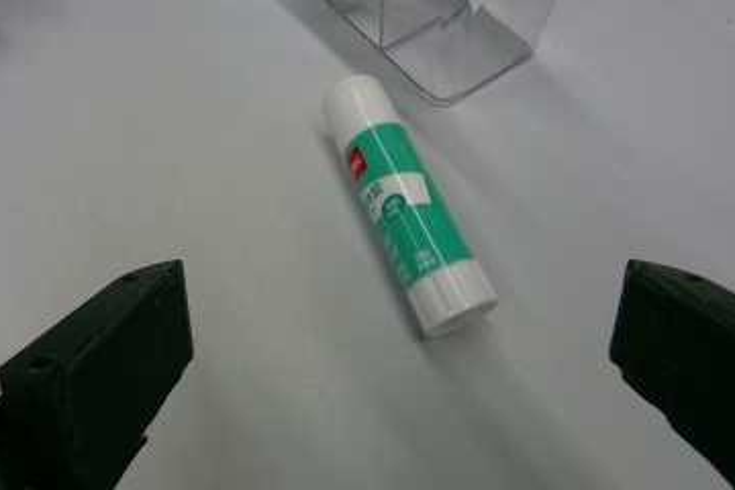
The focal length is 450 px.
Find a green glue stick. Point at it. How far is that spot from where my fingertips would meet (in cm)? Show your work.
Where the fingertips would meet: at (393, 270), depth: about 11.2 cm
Green glue stick: at (442, 276), depth: about 13.2 cm
Ahead = object depth - fingertip depth = 13.2 - 11.2 = 2.0 cm
Right of the fingertips: about 1.6 cm
Down from the fingertips: about 0.3 cm
Straight-line distance = sqrt(ahead^2 + right^2 + down^2) = sqrt(2.0^2 + 1.6^2 + 0.3^2) = 2.6 cm
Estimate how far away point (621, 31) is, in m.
0.209
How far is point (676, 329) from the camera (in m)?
0.074
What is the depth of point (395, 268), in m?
0.146
